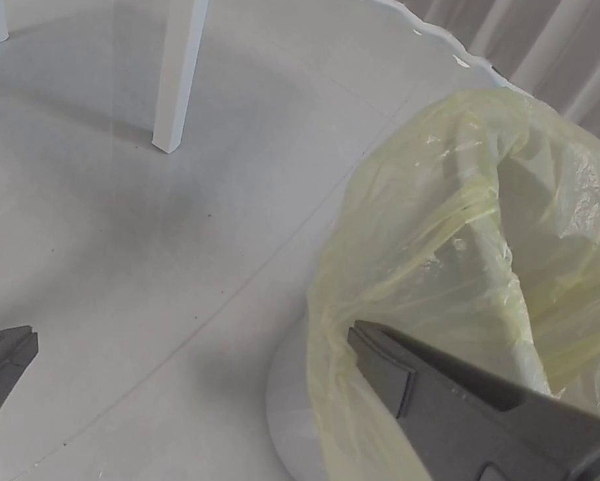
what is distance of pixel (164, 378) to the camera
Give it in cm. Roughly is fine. 27
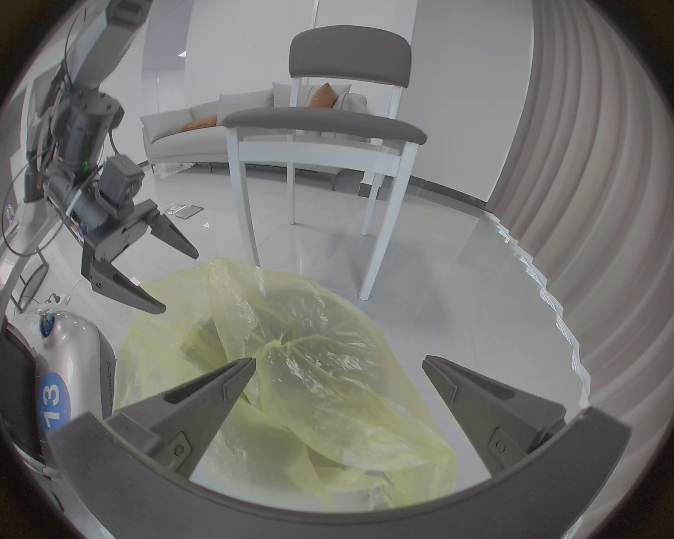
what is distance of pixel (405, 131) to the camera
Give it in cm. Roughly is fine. 24
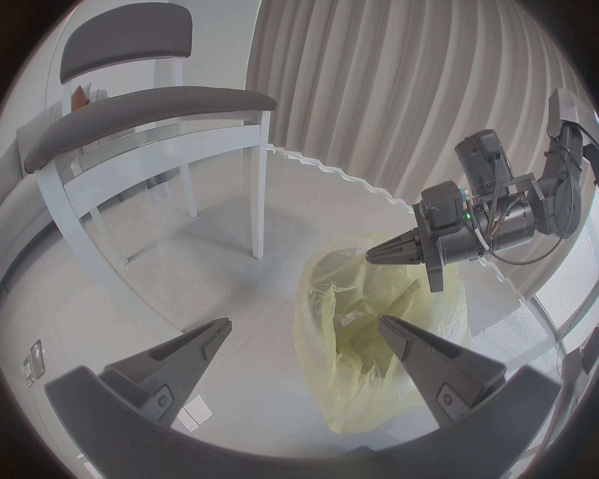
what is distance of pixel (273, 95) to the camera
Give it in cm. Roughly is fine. 124
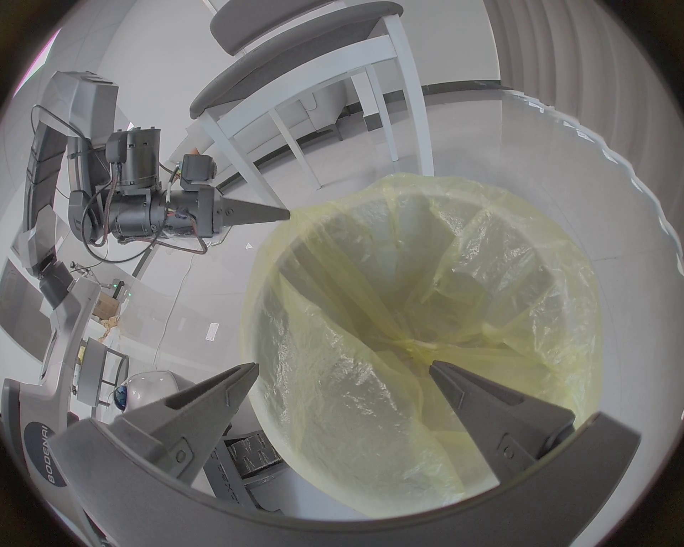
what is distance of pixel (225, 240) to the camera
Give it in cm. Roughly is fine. 88
